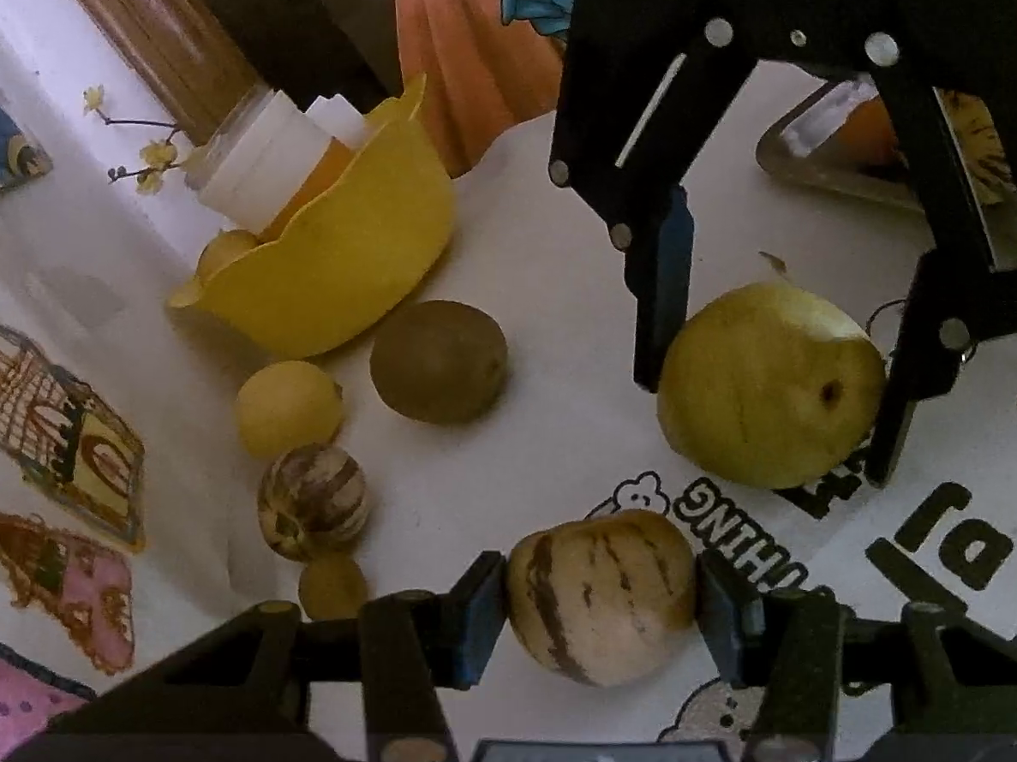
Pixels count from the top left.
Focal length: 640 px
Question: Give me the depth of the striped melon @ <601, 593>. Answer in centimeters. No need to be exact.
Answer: Looks like 14 cm.

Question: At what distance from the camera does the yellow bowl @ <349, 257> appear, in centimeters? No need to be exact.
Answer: Maybe 33 cm.

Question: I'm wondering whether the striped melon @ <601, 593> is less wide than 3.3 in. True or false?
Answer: True.

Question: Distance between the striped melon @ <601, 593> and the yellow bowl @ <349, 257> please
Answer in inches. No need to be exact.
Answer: Looks like 11 in.

